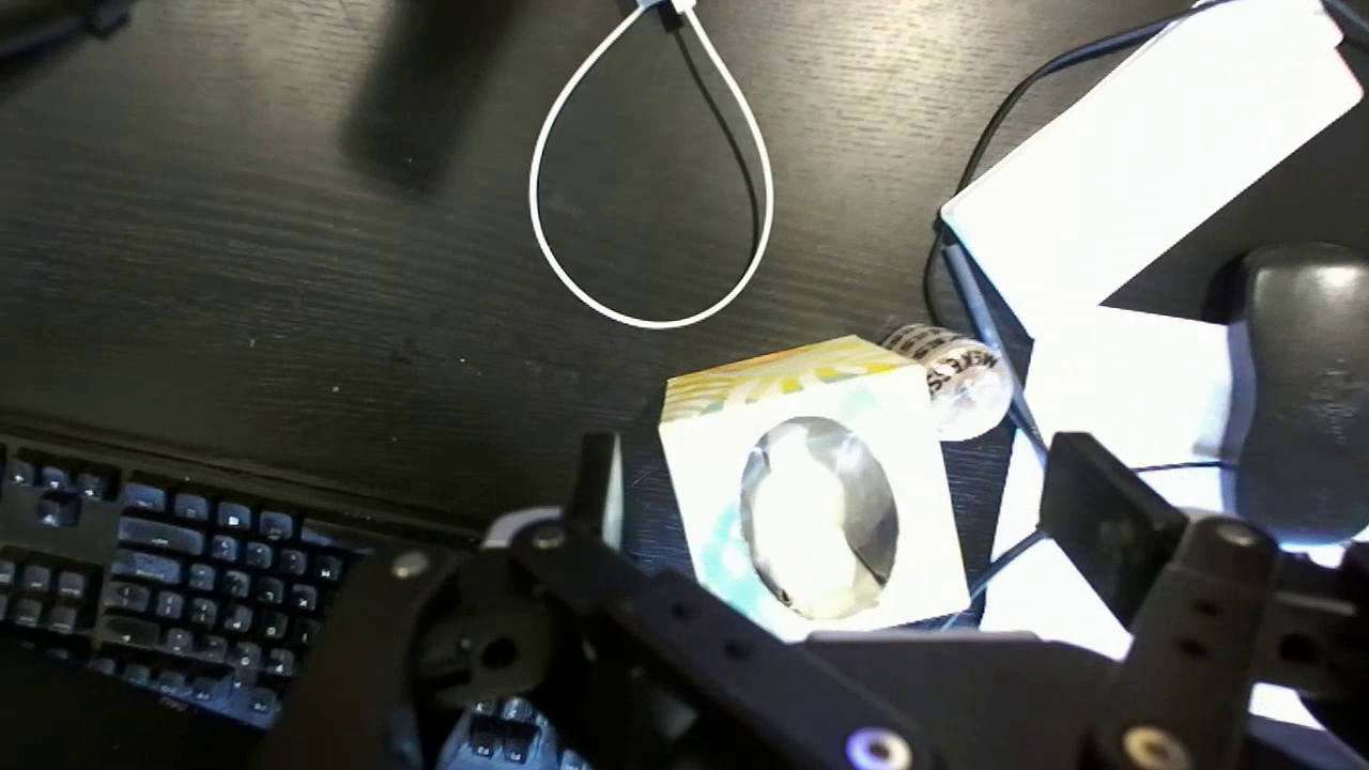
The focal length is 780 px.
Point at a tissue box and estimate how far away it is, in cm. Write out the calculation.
Location: (796, 426)
Edges: (684, 523), (944, 464)
Span in the image = sqrt((944 - 684)**2 + (523 - 464)**2) = 267 px
Physical span ~ 11.2 cm
Depth = focal length * physical span / span in the image = 780 * 11.2 / 267 = 32.7 cm
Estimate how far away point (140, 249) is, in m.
0.444
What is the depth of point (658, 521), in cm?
47.3
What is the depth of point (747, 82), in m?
0.430
